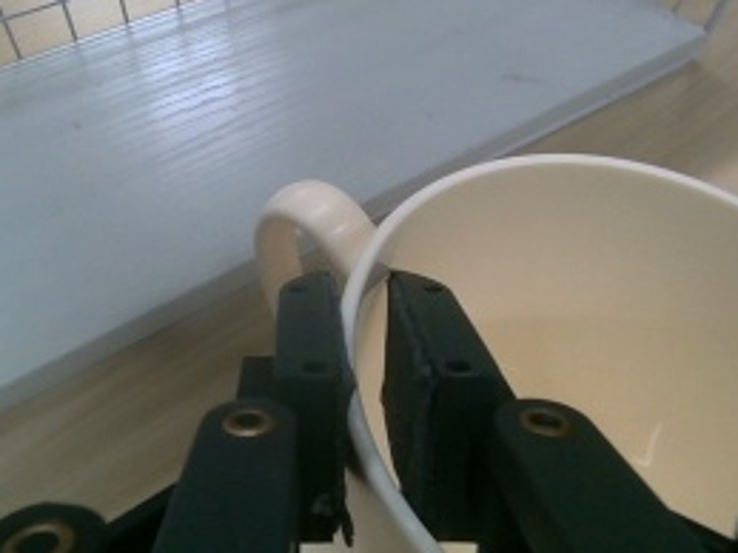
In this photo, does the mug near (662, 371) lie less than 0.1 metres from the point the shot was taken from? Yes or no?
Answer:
No.
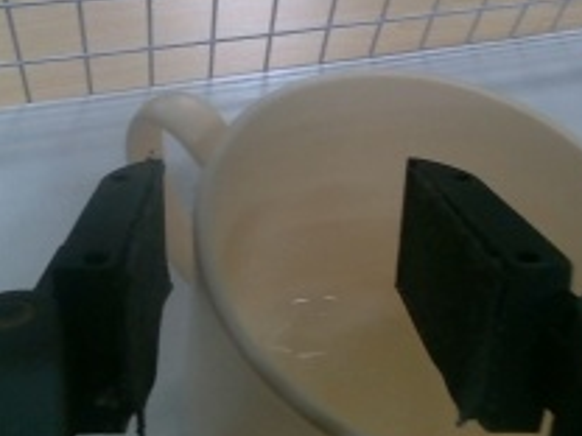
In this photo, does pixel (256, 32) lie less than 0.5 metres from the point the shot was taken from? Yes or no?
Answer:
Yes.
